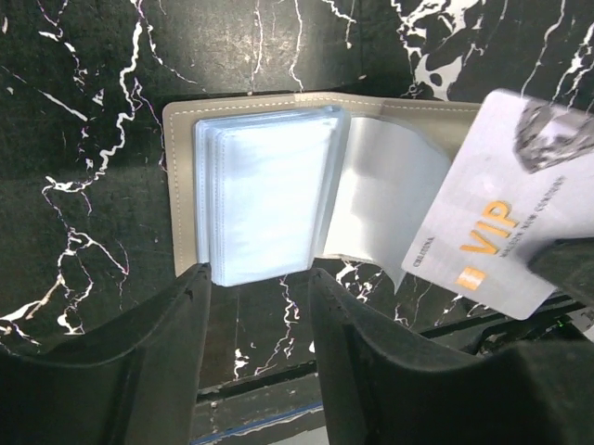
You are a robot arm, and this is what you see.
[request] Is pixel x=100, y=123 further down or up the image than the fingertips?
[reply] up
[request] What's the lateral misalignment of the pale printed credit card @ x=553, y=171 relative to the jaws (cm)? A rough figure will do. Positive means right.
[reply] 9
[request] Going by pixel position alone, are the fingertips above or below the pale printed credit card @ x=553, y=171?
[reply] below
